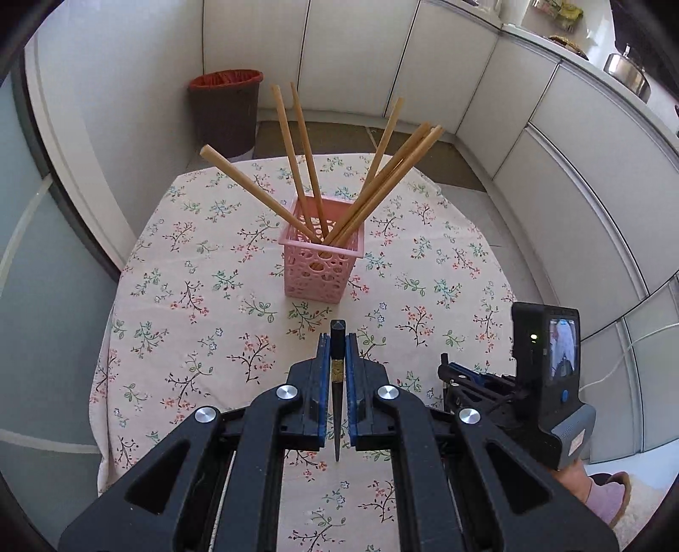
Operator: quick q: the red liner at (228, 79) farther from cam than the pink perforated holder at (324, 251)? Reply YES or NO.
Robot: YES
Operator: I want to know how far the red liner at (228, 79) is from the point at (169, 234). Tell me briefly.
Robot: The estimated distance from the point at (169, 234) to the red liner at (228, 79) is 799 mm.
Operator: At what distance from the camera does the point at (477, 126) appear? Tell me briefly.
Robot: From the lens, the point at (477, 126) is about 944 mm away.
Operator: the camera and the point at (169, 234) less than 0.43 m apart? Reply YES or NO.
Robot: YES
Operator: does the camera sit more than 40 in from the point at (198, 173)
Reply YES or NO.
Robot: NO
